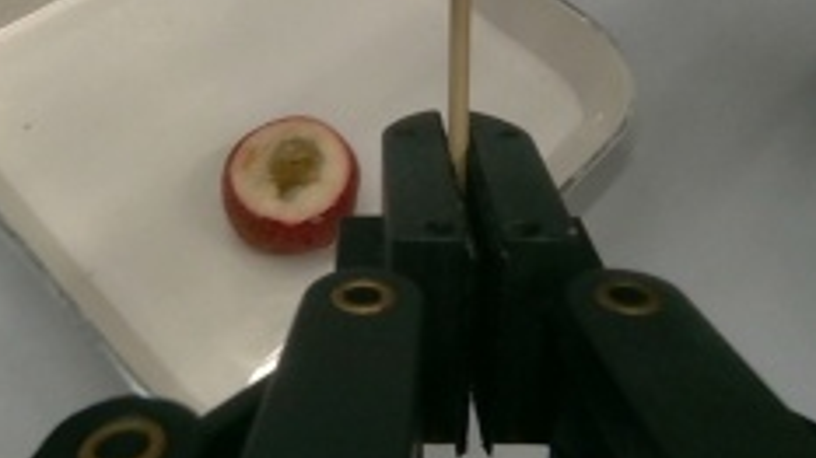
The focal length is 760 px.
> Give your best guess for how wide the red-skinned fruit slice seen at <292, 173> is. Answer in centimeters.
Around 2.9cm.
